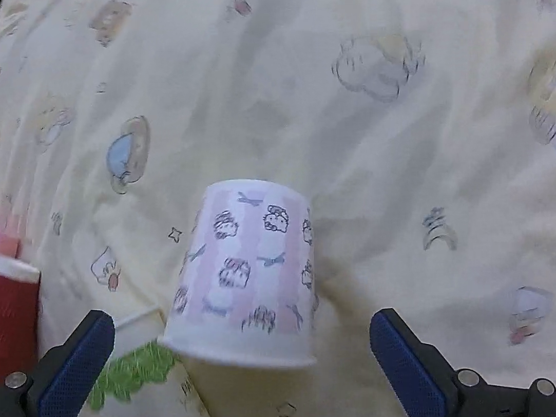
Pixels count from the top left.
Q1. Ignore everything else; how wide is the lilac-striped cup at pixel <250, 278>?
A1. 2.1 in.

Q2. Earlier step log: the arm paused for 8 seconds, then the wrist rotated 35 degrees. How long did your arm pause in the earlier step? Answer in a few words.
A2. 8 seconds

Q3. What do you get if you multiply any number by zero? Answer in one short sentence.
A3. Any number multiplied by zero gives zero.

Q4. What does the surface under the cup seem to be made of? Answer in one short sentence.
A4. It seems to be made of printed fabric.

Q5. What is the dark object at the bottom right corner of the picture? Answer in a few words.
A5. One of your gripper's fingers

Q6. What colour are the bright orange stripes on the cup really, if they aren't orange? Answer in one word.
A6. Lilac

